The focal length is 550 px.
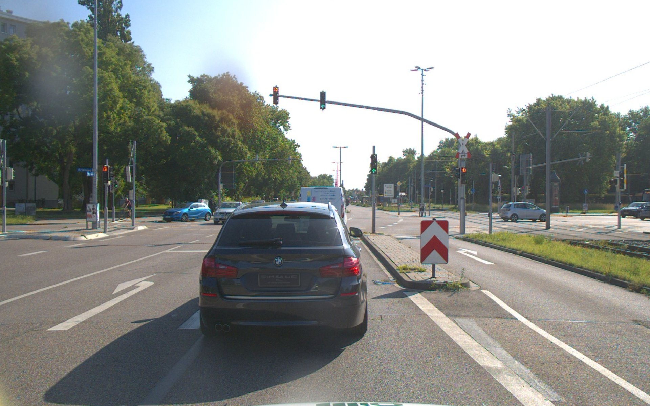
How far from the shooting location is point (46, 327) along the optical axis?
6753 mm

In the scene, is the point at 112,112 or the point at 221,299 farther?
the point at 112,112

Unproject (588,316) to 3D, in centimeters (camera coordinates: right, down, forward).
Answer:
(356, 153, 753)

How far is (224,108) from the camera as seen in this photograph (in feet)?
204

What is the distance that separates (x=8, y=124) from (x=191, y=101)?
2012 cm

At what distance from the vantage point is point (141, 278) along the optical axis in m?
10.8

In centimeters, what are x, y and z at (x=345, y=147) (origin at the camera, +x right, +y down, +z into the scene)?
(212, -715, 7809)

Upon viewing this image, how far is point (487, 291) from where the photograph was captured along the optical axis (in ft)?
29.7

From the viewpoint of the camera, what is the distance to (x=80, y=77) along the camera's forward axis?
4862 cm

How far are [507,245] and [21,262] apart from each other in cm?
1459

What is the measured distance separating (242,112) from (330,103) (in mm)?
38488

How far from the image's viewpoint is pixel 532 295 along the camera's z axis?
8.93 m

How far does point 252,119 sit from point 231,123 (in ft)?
20.3

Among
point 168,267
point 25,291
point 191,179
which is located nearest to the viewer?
point 25,291

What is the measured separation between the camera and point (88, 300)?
28.1 ft

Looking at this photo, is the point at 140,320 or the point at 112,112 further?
the point at 112,112

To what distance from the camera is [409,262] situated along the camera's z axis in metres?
12.1

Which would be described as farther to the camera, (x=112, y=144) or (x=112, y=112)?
(x=112, y=144)

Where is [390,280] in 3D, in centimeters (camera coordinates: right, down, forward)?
(114, 147, 1037)

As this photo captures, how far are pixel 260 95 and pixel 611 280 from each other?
2410 inches

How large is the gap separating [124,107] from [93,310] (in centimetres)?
4484

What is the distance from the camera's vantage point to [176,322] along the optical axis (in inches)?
270

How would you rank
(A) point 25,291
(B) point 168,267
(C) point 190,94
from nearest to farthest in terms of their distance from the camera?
(A) point 25,291 < (B) point 168,267 < (C) point 190,94
